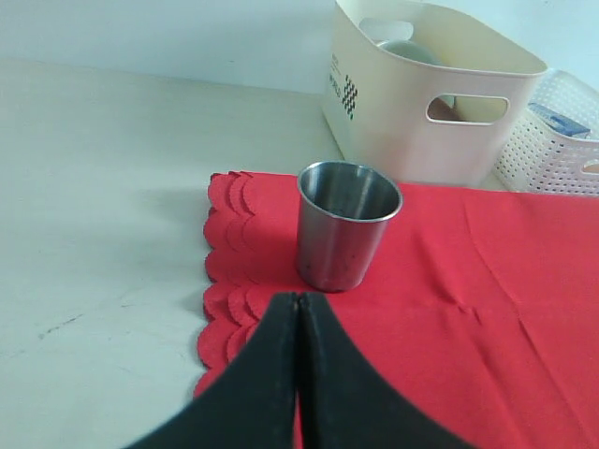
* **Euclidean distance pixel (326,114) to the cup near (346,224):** 319 mm
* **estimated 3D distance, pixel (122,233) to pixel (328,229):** 182 mm
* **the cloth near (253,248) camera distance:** 378 mm
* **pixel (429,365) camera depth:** 316 mm
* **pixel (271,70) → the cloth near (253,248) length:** 342 mm
